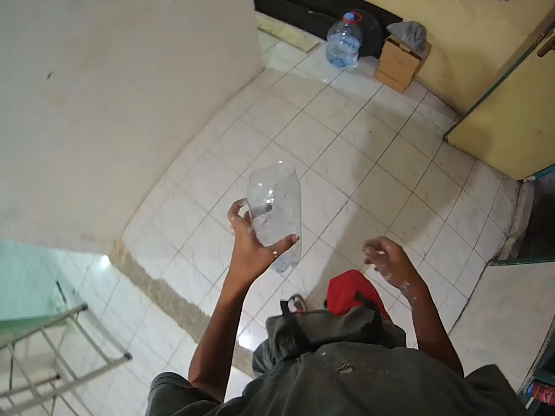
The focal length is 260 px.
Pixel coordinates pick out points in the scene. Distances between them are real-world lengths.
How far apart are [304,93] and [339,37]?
52.3 centimetres

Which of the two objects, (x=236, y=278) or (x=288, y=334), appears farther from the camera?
(x=288, y=334)

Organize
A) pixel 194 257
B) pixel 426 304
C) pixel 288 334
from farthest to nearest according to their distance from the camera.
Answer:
pixel 194 257
pixel 288 334
pixel 426 304

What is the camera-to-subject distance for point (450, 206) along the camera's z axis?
1.442 m

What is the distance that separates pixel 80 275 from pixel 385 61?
2.725 m

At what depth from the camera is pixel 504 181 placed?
145.2 centimetres

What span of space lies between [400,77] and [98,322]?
2.768 meters

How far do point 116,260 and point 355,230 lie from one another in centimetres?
162.3

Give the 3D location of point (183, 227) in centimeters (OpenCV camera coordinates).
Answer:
(-58.4, 11.2, 153.4)

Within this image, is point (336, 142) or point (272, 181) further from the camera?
point (336, 142)

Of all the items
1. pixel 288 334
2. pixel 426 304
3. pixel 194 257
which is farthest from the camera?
pixel 194 257

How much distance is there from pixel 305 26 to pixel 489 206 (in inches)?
80.77

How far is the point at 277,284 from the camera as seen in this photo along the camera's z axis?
1.445 meters

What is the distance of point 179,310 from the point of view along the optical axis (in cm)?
142.8

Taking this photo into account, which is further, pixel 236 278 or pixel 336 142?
pixel 336 142

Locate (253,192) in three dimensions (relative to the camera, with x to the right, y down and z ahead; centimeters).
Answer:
(-3.6, -2.3, 39.4)

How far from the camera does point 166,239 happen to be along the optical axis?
152.6 cm

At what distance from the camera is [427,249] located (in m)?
1.417

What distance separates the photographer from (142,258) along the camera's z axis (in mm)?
1528

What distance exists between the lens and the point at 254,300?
1.443 m

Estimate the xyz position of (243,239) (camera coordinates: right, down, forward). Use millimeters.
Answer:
(-53, 49, 406)

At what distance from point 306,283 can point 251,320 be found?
395 millimetres

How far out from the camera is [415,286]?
1.247 feet
